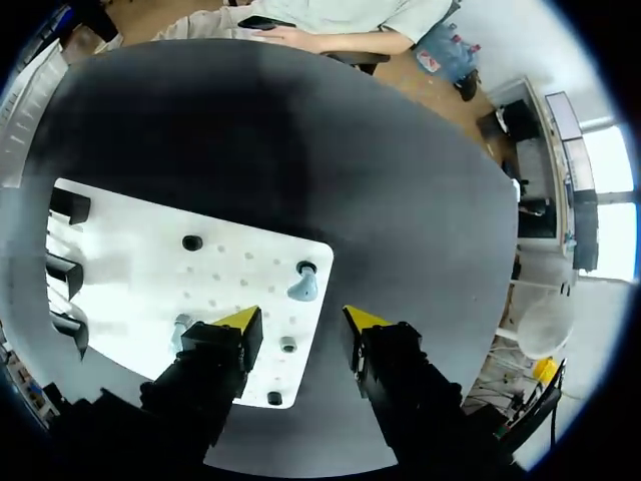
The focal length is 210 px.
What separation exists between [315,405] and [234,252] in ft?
0.56

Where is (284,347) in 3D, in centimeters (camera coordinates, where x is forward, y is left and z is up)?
(13.9, 1.8, -8.3)

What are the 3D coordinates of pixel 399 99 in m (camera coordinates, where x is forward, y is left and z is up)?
(0.184, -0.099, 0.147)

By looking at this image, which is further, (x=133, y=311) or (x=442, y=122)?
(x=442, y=122)

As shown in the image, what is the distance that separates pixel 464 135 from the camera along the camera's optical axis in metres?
0.21

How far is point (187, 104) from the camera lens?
135 millimetres

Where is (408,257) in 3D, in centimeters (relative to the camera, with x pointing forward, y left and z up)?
(18.2, -9.2, -2.1)

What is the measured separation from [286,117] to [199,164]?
7.9 cm

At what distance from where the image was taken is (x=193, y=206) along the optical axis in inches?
5.48

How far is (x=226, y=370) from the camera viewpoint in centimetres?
6.3

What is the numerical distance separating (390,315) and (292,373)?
4.00 inches

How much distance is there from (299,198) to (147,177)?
12.6 centimetres

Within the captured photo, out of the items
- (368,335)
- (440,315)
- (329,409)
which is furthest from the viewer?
(440,315)

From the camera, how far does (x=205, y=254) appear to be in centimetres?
13.4

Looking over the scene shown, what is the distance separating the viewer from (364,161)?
0.561 feet

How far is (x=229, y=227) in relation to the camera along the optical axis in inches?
5.46

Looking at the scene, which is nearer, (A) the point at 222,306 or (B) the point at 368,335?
(B) the point at 368,335

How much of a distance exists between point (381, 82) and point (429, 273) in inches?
8.28

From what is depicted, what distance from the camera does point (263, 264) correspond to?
0.14m

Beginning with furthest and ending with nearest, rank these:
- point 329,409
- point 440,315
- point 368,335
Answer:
point 440,315, point 329,409, point 368,335

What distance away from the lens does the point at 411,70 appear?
1110 millimetres

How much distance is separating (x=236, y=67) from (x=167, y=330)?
235 millimetres

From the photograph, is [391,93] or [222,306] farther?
[391,93]
